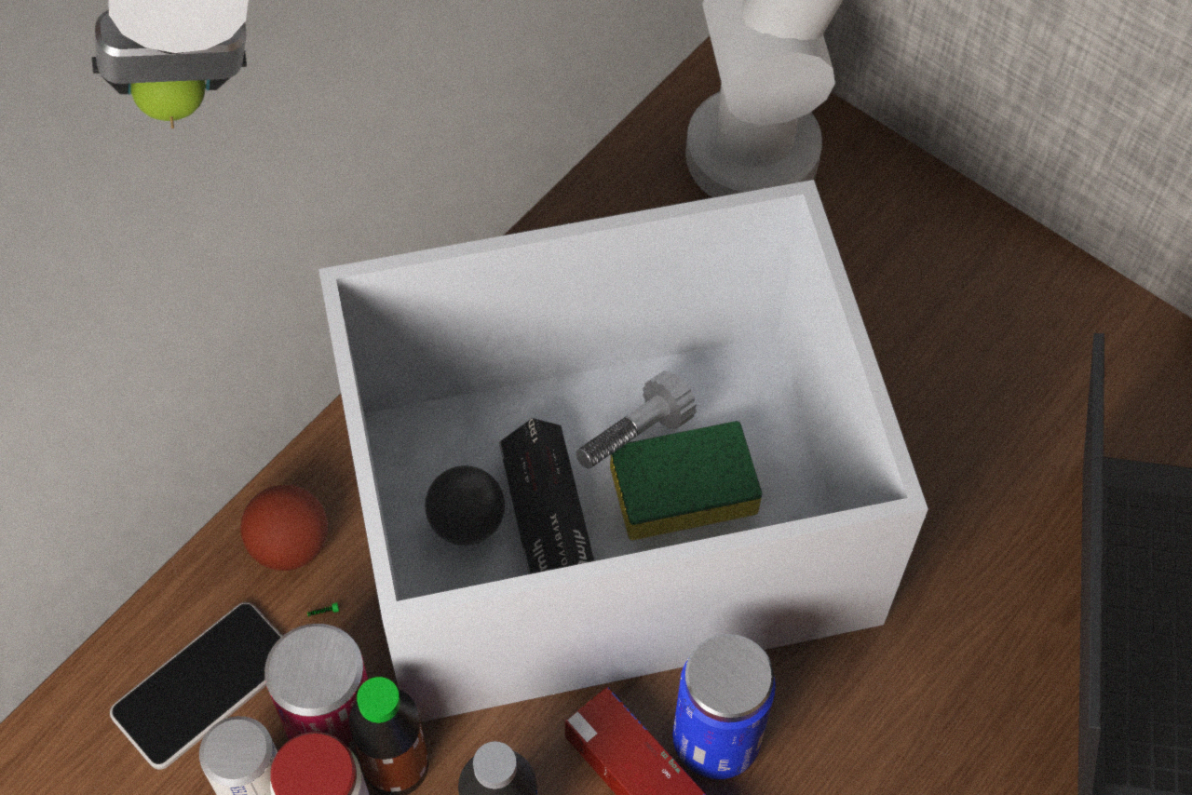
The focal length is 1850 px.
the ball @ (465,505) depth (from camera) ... 1.51 metres
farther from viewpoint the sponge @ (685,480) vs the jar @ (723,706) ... the sponge
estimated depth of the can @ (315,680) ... 1.39 metres
